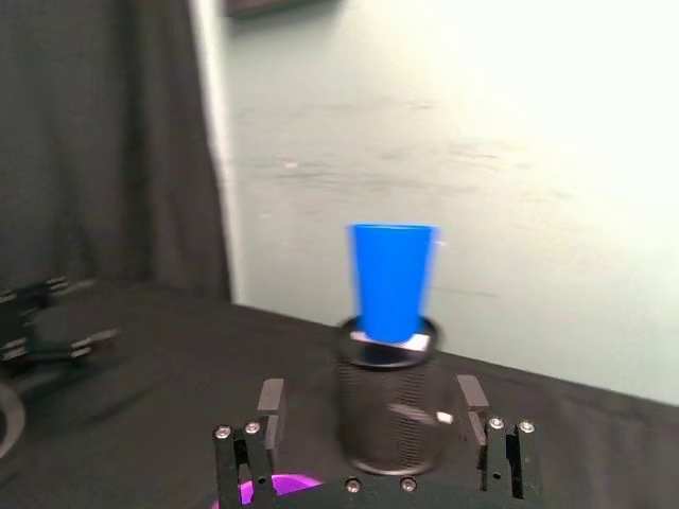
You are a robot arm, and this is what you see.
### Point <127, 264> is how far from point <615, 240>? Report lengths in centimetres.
~87.7 cm

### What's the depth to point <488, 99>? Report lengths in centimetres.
~64.4 cm

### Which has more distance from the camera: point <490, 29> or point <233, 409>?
Point <490, 29>

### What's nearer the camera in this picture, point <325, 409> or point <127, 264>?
Point <325, 409>

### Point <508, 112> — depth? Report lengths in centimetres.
~63.4 cm

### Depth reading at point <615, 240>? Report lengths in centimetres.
~60.7 cm

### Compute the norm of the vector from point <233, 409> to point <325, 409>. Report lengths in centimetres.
~8.8 cm

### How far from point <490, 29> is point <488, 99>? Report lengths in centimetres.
~9.9 cm

